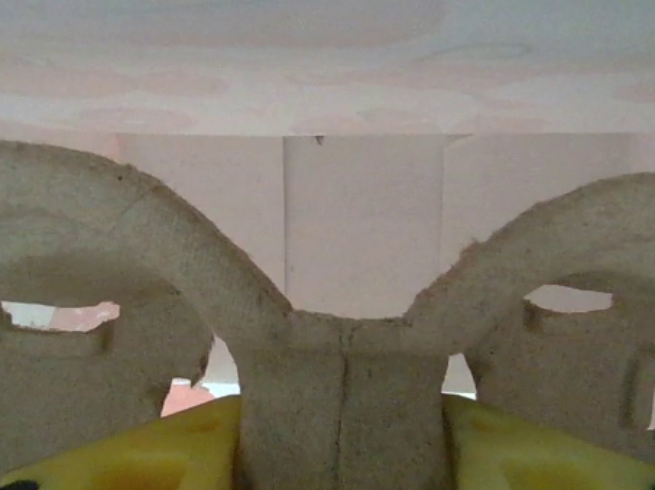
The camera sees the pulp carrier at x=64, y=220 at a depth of 2.5 in.
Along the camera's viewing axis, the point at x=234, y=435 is 3.0 in out.
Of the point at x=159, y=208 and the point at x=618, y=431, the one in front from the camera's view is the point at x=159, y=208.
